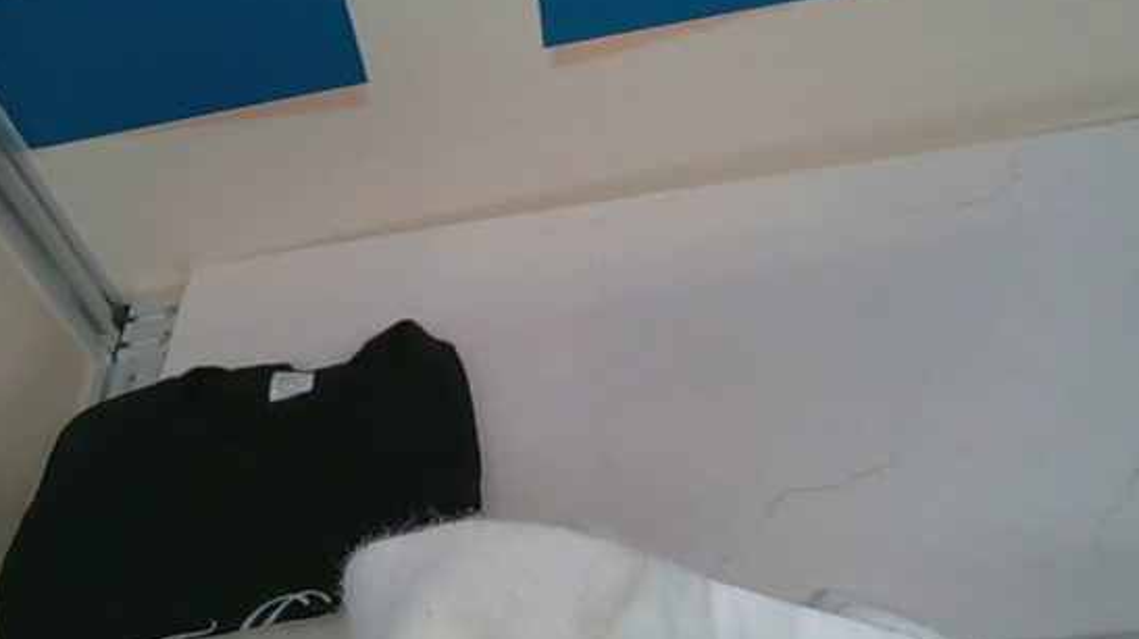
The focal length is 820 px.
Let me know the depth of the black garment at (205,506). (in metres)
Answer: Maybe 0.456 metres.
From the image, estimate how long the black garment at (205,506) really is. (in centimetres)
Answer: It measures roughly 27.0 centimetres.
